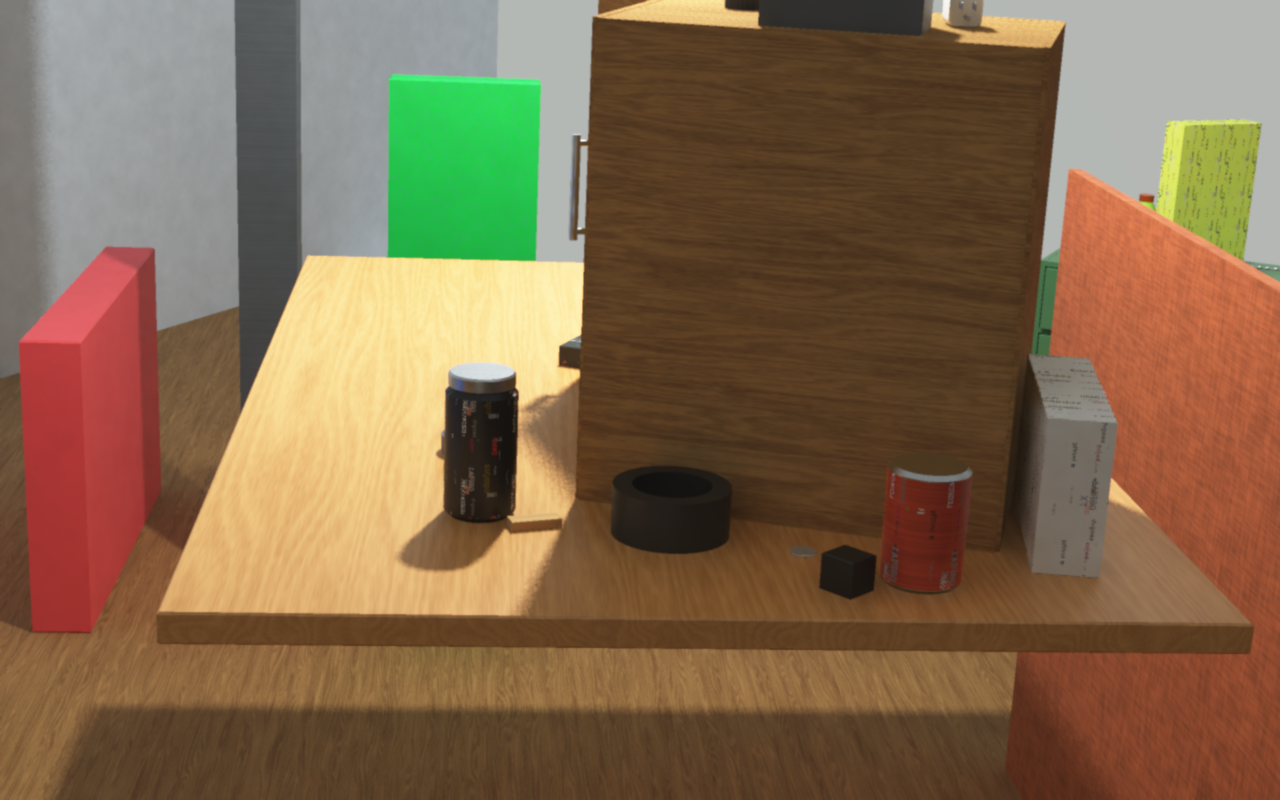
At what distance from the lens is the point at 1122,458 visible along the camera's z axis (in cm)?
271.1

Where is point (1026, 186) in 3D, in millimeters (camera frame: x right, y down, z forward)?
(343, -189, 1715)

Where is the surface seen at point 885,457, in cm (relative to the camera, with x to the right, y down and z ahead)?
(23.0, 5.4, 181.4)

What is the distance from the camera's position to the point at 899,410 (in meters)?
1.80

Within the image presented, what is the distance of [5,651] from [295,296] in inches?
50.13

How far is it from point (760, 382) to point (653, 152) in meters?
0.24

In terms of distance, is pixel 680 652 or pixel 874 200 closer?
pixel 874 200

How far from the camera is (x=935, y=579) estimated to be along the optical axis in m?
1.70

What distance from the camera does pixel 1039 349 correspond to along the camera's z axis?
3.94 metres

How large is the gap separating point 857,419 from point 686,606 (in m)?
0.28

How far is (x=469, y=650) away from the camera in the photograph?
364.5 centimetres

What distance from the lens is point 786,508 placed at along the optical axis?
185.2cm

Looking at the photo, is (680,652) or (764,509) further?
(680,652)

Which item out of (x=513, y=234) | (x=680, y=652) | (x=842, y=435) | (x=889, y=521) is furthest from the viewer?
(x=680, y=652)

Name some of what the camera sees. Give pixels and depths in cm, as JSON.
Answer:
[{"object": "plug", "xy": [963, 13], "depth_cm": 183.2}]

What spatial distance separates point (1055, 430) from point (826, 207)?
0.29 m

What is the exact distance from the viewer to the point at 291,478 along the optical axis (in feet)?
6.33

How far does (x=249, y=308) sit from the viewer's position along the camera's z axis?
12.169 feet
